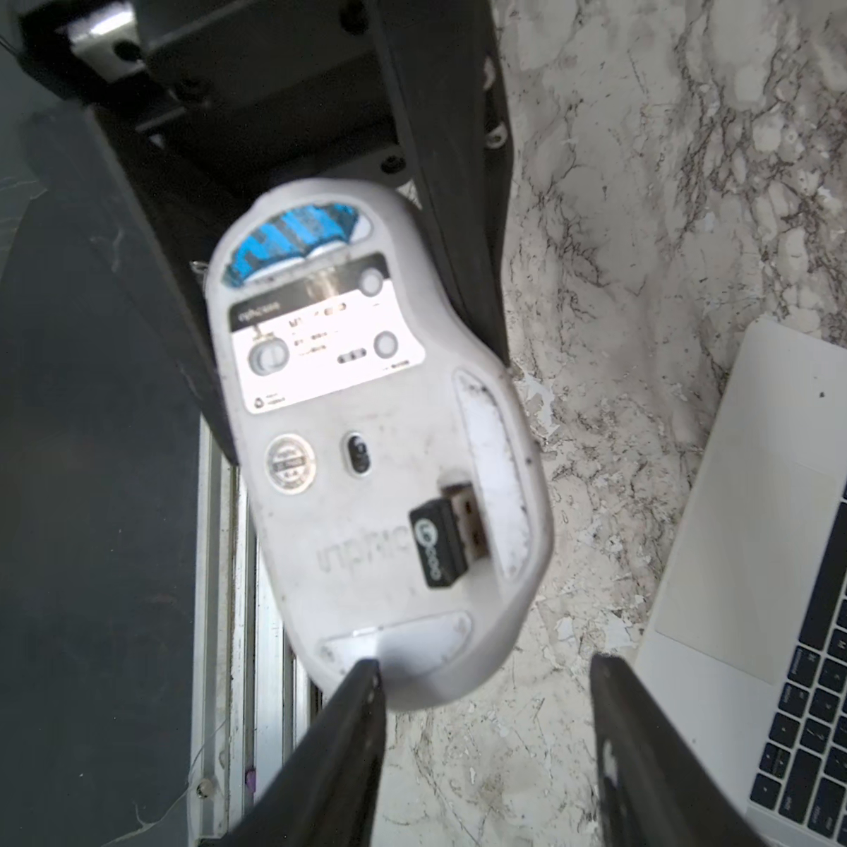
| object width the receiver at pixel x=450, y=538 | 14 millimetres |
